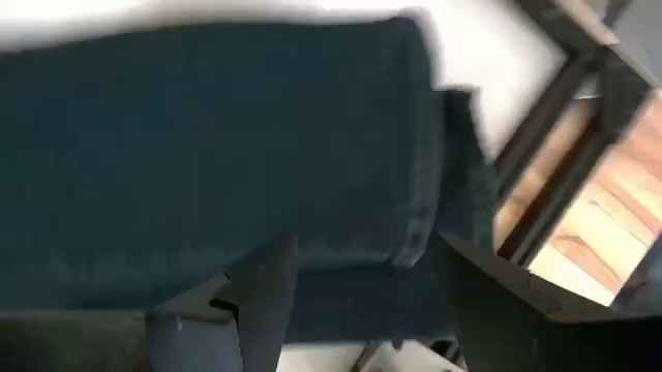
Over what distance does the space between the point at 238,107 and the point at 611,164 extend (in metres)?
0.335

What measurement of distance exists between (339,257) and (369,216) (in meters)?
0.034

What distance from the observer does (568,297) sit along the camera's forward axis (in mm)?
64

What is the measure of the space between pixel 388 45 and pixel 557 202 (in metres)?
0.215

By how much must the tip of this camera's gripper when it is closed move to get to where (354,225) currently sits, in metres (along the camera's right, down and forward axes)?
(0.005, 0.007, 0.116)

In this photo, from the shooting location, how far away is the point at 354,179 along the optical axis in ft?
0.736

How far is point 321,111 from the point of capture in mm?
222

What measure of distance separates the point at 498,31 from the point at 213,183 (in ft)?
0.849

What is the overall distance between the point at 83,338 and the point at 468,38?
0.311 m

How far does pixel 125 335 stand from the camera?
3.4 centimetres

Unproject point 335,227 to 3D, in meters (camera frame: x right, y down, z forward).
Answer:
(0.003, 0.027, 0.224)

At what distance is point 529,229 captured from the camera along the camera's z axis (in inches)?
11.85

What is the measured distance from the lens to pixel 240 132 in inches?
8.71

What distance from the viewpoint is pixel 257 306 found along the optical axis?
6.8cm

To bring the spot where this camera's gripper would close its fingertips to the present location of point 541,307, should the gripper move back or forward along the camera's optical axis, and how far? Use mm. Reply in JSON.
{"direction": "back", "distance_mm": 49}

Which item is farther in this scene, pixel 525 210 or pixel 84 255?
pixel 525 210

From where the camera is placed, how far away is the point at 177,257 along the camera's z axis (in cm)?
22.2

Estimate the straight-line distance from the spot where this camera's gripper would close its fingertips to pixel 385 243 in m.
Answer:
0.120

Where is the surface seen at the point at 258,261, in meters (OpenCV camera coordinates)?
(-0.017, 0.018, 0.080)

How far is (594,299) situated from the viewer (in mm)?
322

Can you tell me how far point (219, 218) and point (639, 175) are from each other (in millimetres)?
381

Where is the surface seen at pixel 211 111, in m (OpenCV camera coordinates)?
(-0.079, -0.050, 0.220)

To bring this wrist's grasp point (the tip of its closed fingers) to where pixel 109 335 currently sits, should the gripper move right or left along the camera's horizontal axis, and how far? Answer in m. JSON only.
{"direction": "left", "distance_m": 0.034}
